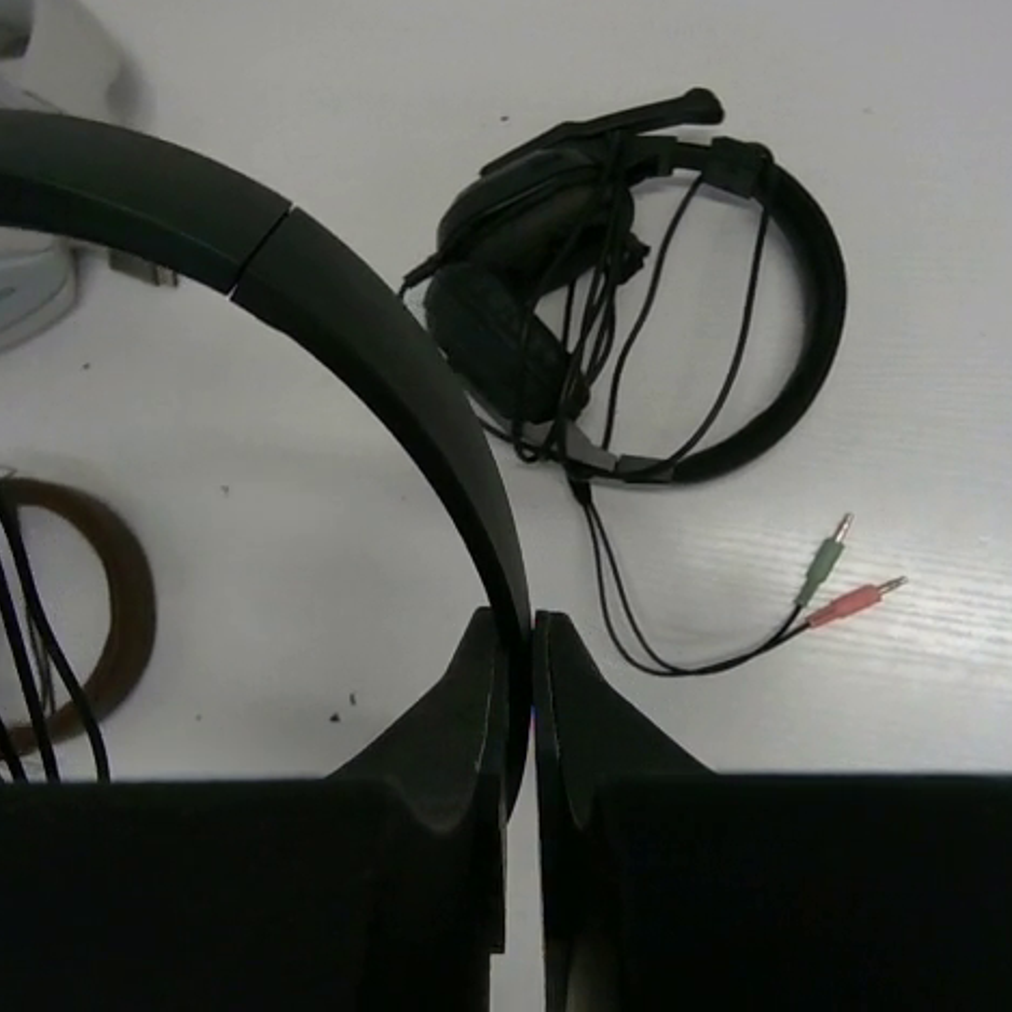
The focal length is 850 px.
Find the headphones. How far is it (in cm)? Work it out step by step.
Position in the image: (544, 219)
Edge pixels: (540, 138), (748, 463)
Size in the image = √((748 − 540)² + (463 − 138)²) = 386 px
Physical size ≈ 17.5 cm
Depth = focal length × physical size ÷ size in the image = 850 × 17.5 ÷ 386 = 38.5 cm
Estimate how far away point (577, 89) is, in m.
0.44
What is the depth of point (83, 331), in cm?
49.5
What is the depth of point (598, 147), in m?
0.38
